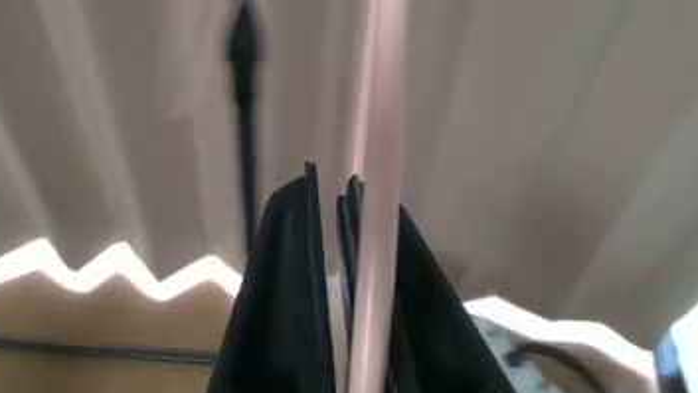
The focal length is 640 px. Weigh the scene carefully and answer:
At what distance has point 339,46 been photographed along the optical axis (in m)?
0.84

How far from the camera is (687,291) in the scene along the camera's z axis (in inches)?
43.36

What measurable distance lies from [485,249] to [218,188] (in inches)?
19.46

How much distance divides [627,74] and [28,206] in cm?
97.5

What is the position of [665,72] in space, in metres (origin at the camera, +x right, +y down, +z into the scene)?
(0.414, -0.163, 0.895)

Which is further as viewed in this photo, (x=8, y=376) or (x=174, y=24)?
(x=8, y=376)

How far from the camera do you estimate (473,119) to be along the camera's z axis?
3.186 feet

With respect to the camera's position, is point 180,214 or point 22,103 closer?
point 22,103

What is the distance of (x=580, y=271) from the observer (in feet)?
3.92

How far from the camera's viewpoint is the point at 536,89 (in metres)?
0.93

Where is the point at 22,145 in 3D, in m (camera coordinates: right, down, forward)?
(-0.511, -0.082, 0.961)

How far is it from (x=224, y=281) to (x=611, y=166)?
685 millimetres

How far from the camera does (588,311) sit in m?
1.24

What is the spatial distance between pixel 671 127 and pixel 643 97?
0.272 ft

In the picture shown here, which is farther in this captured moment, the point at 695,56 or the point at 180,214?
the point at 180,214

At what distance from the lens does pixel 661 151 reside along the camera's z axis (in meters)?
1.01

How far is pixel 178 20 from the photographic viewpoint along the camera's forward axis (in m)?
0.79

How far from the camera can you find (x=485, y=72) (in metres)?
0.90

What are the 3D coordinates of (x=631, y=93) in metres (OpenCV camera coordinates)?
(0.385, -0.140, 0.927)

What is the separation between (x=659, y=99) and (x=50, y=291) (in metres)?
1.05

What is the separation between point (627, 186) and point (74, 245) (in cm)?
96.5
